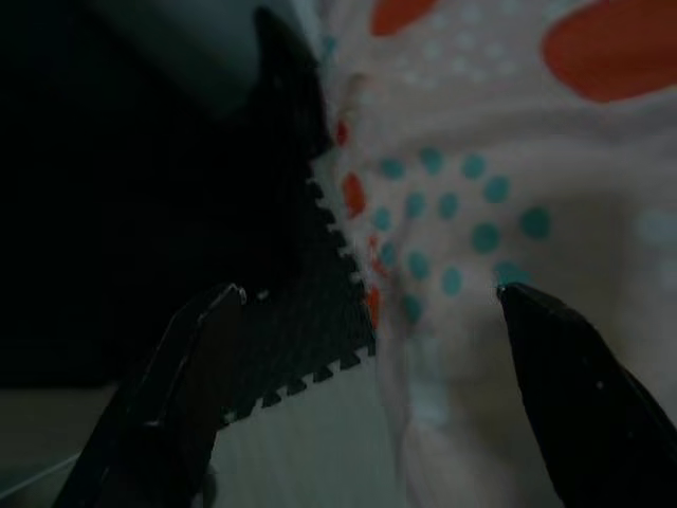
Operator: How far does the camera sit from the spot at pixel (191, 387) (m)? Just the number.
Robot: 0.077
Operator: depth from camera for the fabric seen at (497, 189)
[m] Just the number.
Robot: 0.167
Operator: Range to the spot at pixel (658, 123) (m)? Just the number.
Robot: 0.138
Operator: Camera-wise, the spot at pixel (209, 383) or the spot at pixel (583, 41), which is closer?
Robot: spot at pixel (209, 383)
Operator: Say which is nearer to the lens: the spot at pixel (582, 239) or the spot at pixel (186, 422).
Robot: spot at pixel (186, 422)
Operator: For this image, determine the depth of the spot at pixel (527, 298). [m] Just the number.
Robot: 0.098
